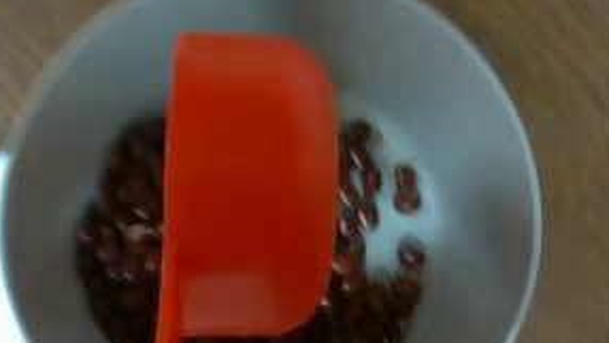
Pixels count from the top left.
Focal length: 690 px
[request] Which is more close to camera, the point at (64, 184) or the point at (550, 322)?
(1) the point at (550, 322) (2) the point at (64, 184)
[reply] (2) the point at (64, 184)
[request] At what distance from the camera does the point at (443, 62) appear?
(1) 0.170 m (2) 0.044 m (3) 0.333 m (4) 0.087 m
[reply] (1) 0.170 m
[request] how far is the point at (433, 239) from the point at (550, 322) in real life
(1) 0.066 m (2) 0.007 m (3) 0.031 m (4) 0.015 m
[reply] (1) 0.066 m
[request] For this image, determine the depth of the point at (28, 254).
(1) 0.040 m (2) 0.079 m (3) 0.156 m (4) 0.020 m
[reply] (3) 0.156 m
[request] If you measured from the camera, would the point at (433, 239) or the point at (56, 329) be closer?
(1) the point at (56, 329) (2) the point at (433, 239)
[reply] (1) the point at (56, 329)
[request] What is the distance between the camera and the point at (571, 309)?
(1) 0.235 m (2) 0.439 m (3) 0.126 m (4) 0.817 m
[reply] (1) 0.235 m
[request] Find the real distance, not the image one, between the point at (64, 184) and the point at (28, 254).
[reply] 0.022 m
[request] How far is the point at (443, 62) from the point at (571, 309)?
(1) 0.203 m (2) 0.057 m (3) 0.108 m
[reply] (3) 0.108 m
